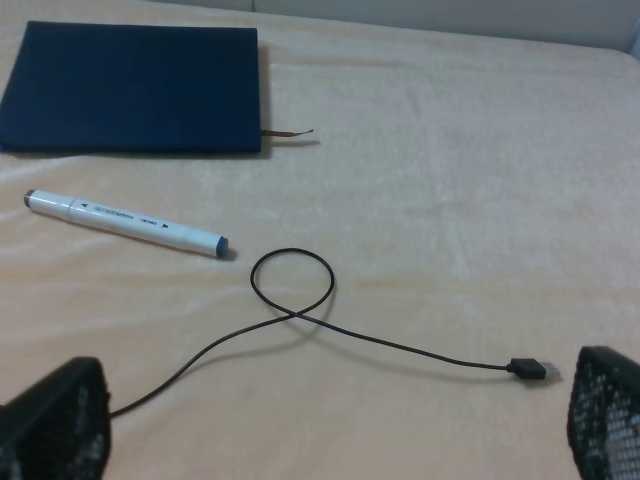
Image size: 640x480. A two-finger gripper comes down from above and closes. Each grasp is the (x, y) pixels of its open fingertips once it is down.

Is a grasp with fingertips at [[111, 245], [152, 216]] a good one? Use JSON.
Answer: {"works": true}

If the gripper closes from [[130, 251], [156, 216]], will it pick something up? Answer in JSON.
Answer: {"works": true}

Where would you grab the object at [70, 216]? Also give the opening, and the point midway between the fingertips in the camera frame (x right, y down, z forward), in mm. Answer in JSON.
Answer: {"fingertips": [[112, 246], [135, 210]], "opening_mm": 36, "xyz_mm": [-143, -9, 444]}

